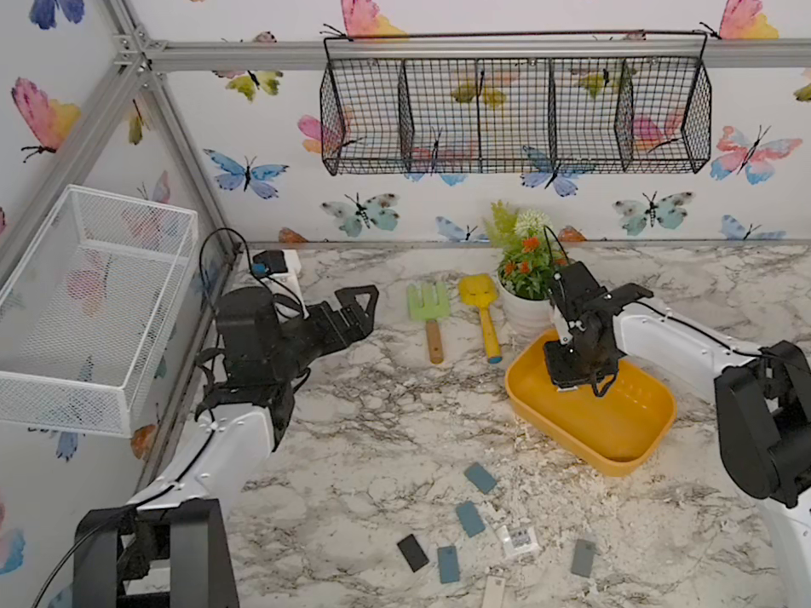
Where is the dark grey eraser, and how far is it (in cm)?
(411, 552), 86.8 cm
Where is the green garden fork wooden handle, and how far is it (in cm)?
(429, 305), 114.6 cm
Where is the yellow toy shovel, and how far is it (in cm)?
(480, 290), 113.6 cm
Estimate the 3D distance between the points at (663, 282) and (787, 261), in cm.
24.9
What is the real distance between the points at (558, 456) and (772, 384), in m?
0.404
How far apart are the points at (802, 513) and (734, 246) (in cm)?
73.4
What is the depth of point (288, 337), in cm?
75.6
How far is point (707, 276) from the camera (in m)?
1.190
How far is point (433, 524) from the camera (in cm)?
89.5
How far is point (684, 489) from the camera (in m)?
0.927
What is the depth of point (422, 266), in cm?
120.9
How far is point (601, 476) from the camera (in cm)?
94.1
